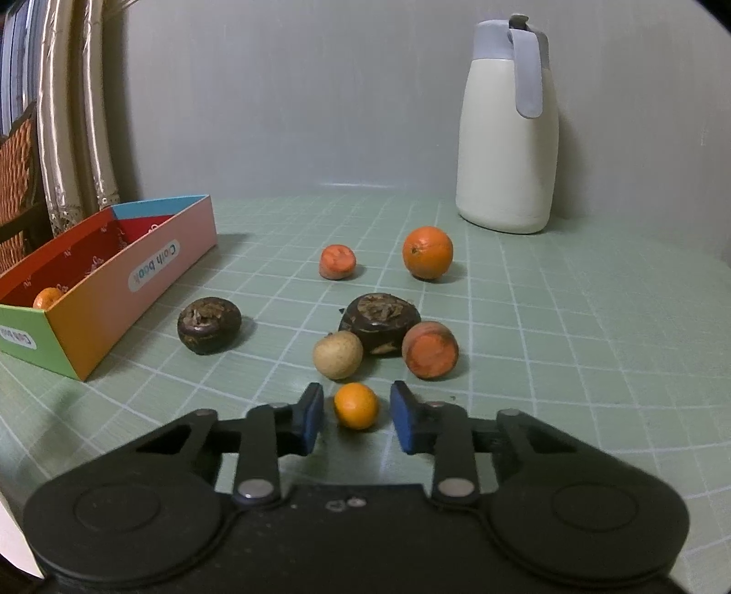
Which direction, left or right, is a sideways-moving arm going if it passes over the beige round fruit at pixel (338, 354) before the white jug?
Right
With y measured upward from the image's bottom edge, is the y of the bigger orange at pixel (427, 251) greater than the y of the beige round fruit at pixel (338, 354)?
Yes
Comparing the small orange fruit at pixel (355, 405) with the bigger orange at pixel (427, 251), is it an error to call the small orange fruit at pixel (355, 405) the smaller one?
No
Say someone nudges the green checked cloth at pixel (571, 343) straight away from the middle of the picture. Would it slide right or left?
Right
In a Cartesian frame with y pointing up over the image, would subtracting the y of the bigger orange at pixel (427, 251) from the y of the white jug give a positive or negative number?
Positive
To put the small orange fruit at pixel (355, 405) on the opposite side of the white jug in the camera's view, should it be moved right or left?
Right
